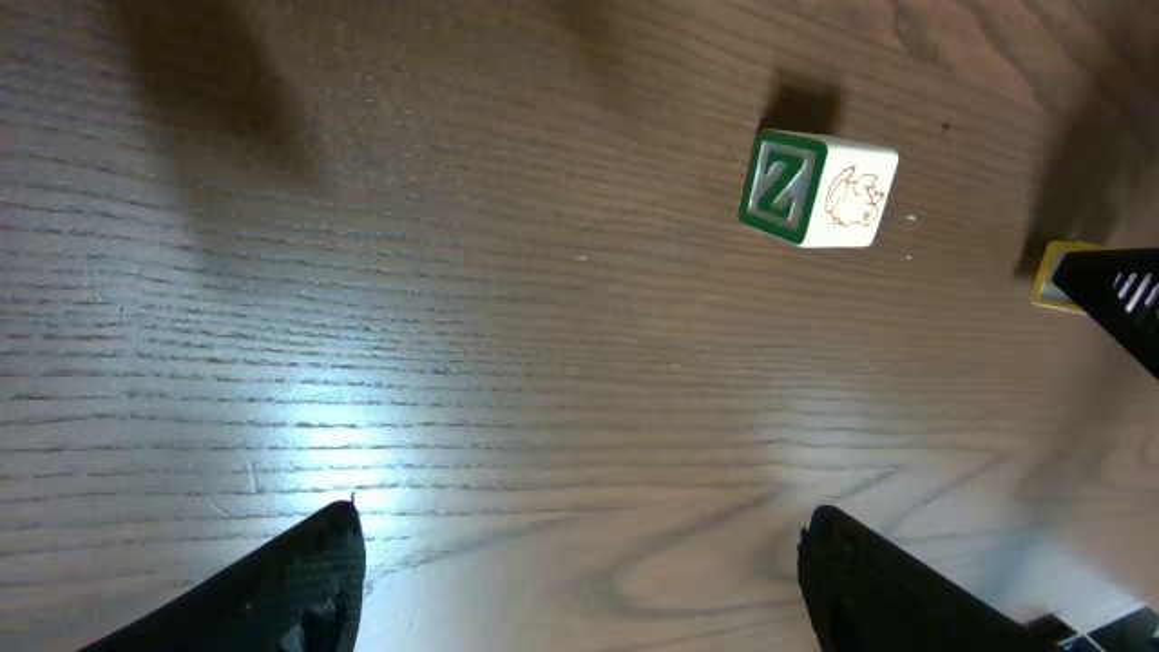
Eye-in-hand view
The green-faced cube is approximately 4 centimetres in width.
